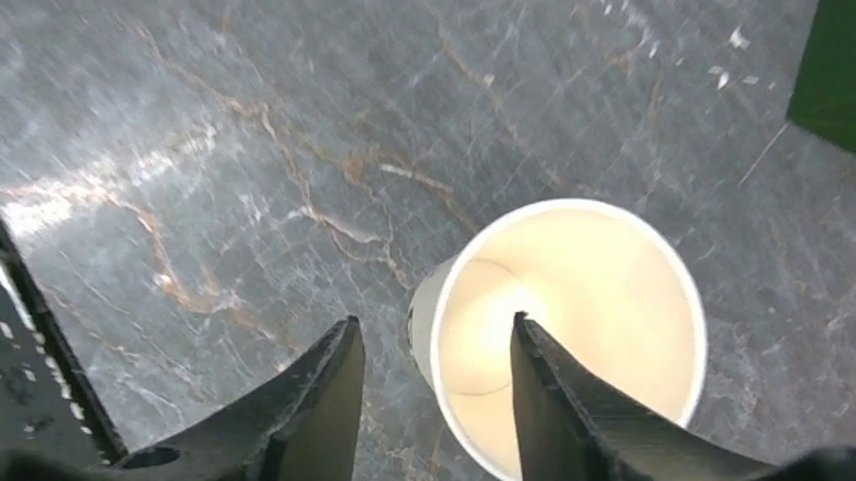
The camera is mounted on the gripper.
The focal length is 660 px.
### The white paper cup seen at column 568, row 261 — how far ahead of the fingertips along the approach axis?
75 mm

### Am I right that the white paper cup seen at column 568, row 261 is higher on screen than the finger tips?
yep

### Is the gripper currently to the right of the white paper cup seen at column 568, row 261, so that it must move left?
nope

